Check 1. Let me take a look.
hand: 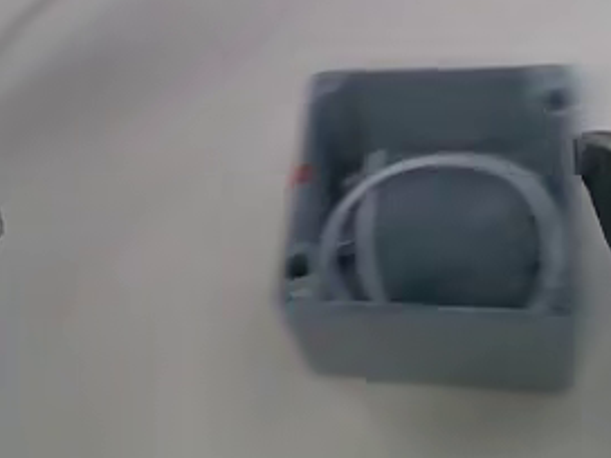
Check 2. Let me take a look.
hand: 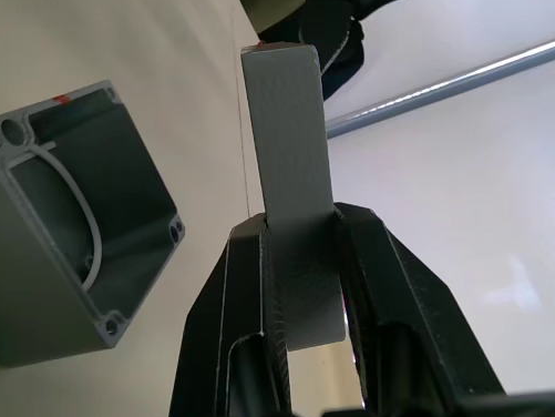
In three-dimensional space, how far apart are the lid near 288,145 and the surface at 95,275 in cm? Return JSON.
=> {"result_cm": 11.3}
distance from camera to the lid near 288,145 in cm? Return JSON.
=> {"result_cm": 9.2}
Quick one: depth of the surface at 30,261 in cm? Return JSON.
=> {"result_cm": 11.2}
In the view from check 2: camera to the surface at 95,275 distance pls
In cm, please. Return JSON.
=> {"result_cm": 16.8}
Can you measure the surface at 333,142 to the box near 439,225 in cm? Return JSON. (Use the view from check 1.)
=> {"result_cm": 4.0}
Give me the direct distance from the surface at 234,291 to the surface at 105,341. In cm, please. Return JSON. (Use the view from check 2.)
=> {"result_cm": 6.7}
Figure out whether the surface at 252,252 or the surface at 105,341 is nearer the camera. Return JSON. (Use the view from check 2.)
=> {"result": "surface at 252,252"}
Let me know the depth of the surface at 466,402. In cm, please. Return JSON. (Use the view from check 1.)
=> {"result_cm": 23.5}
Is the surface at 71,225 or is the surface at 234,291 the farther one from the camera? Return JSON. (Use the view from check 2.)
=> {"result": "surface at 71,225"}
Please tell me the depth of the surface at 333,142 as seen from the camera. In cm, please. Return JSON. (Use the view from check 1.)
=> {"result_cm": 23.9}
